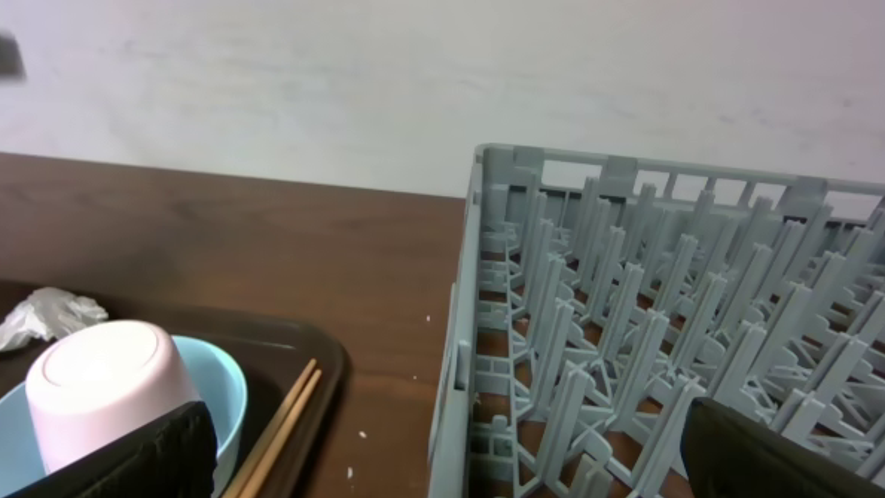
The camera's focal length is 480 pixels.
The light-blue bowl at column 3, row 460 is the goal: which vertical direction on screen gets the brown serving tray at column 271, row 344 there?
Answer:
down
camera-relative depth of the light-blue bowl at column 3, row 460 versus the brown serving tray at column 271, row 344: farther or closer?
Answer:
closer
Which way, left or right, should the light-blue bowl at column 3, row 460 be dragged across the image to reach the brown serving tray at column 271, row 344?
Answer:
right
